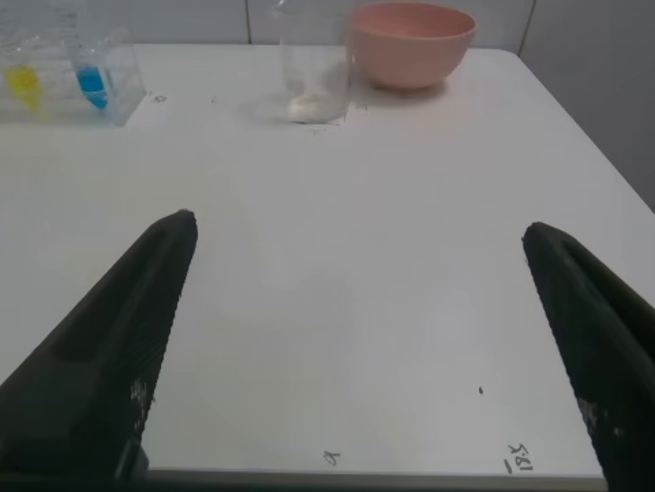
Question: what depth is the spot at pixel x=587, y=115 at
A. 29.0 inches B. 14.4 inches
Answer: A. 29.0 inches

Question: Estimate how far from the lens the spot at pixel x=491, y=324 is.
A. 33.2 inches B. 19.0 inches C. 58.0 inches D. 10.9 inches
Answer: D. 10.9 inches

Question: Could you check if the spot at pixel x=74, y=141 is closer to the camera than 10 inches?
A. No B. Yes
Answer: A. No

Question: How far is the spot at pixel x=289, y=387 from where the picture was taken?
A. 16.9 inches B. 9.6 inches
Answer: B. 9.6 inches

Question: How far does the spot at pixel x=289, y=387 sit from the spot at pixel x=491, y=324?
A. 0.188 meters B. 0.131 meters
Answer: B. 0.131 meters

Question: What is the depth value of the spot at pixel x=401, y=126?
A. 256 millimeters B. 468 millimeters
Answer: B. 468 millimeters

